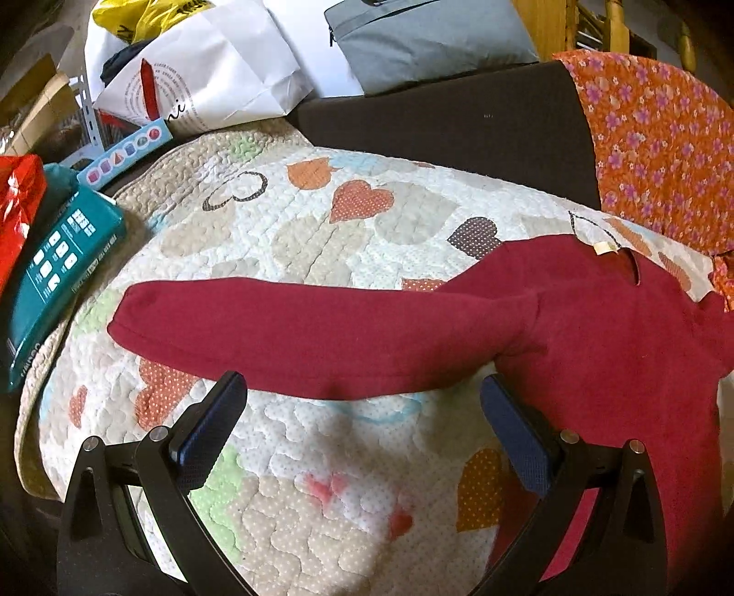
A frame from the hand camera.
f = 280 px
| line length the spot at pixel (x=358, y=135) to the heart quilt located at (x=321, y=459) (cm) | 53.8 |
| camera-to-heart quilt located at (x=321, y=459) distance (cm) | 17.0 |
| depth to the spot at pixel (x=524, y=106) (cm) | 33.1 |
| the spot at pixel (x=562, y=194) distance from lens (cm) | 40.1 |
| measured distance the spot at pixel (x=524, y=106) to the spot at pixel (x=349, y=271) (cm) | 41.0 |
